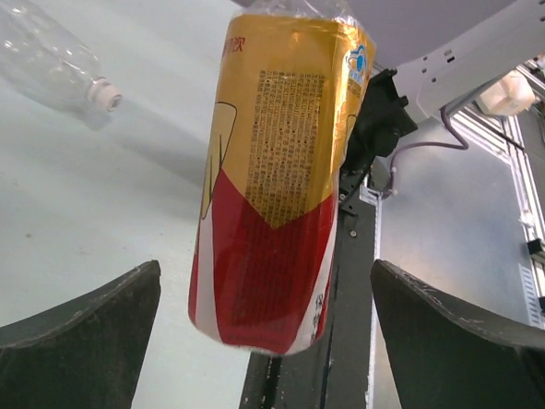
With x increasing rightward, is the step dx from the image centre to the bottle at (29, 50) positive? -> no
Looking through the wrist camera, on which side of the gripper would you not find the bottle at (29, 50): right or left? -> right
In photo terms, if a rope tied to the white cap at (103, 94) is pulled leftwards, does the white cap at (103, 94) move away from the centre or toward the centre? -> away from the centre
